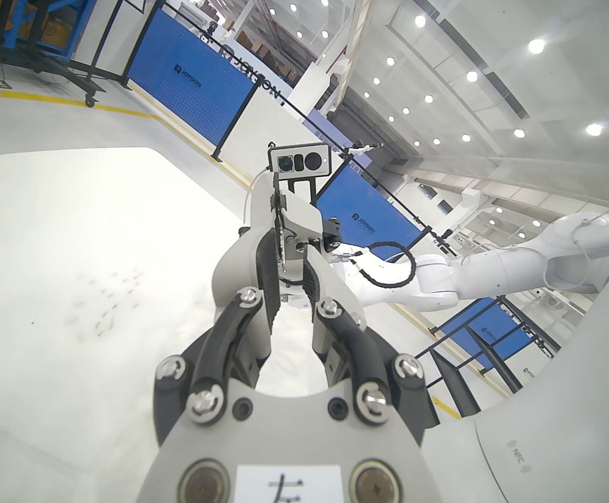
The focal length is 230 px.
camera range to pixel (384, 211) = 3.11 m.
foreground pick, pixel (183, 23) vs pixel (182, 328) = Pixel (182, 328).
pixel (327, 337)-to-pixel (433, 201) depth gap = 5.72 m.
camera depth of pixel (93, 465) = 0.16 m.
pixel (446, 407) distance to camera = 2.18 m.
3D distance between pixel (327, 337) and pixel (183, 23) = 3.95 m.
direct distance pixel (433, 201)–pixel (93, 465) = 6.92 m.
